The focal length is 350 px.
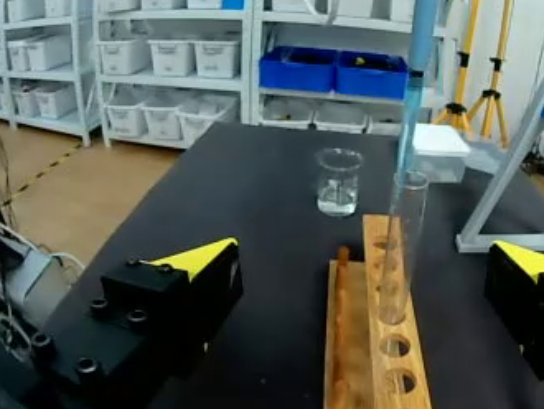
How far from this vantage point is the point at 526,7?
1.645 metres

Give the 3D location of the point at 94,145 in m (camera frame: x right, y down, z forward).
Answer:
(-1.405, -0.357, 2.447)

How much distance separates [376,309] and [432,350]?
0.352ft

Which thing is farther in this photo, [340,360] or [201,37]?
[201,37]

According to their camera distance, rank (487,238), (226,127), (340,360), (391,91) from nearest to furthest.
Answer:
(340,360), (487,238), (226,127), (391,91)

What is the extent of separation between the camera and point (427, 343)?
30.7 cm

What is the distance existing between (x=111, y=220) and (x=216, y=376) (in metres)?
1.655

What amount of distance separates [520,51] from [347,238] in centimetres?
240.5

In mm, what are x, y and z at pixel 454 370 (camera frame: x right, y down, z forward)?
(156, 169, 274)

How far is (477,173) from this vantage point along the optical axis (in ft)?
1.906

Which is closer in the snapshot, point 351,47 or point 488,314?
point 488,314

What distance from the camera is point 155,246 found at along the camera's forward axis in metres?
0.450

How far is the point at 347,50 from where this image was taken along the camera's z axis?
2179 mm

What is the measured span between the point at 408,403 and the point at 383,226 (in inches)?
7.63

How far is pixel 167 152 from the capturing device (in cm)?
238.1

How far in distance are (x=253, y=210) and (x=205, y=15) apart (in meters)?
1.681

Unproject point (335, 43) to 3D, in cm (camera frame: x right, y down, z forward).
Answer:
(40.9, -109.8, 217.5)

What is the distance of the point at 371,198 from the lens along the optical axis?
0.537 m

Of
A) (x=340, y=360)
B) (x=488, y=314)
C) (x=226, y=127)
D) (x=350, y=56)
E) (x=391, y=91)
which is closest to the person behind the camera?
(x=340, y=360)

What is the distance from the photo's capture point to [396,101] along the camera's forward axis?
1728 millimetres

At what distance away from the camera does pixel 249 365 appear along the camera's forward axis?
0.308m

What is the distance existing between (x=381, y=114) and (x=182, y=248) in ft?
6.634
